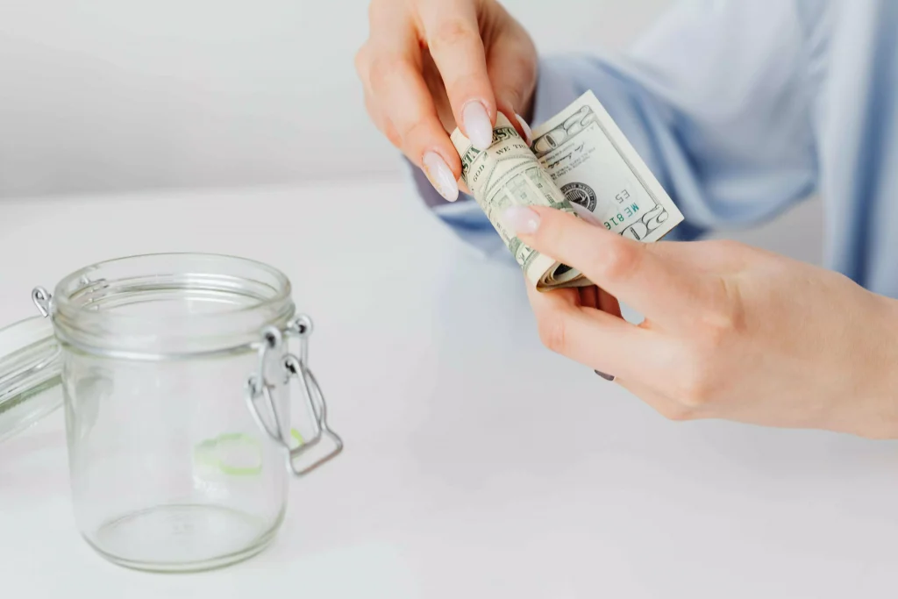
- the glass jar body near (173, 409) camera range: 54.0 cm
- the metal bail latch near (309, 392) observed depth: 53.7 cm
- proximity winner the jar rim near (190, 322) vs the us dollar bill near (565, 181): the jar rim
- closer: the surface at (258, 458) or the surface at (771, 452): the surface at (258, 458)
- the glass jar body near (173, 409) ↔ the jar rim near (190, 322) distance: 4.1 cm
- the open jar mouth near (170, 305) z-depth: 59.4 cm
